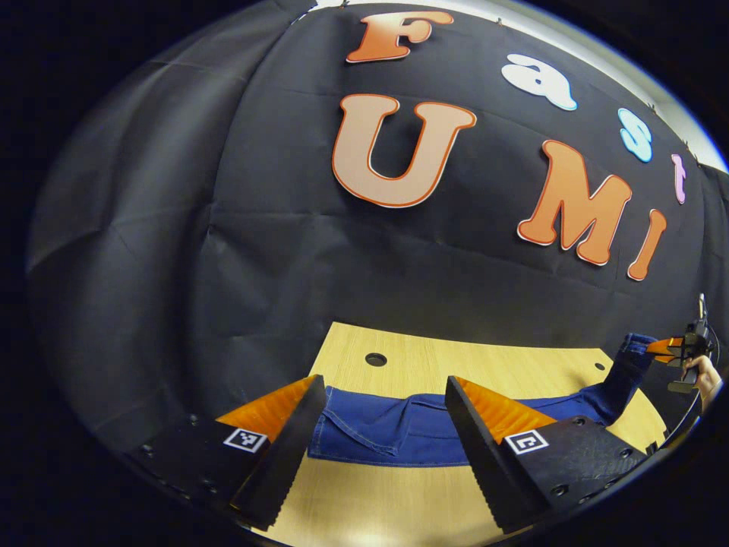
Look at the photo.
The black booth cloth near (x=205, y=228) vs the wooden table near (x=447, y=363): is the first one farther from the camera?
No.
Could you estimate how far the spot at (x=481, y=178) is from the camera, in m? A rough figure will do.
Around 0.47 m.
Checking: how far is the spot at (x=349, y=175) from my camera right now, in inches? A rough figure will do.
Around 21 in.
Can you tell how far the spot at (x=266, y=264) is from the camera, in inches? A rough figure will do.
Around 25 in.
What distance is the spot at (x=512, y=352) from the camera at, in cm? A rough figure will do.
Around 68 cm.
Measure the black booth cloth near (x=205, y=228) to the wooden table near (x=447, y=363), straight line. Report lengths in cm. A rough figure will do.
Around 78 cm.
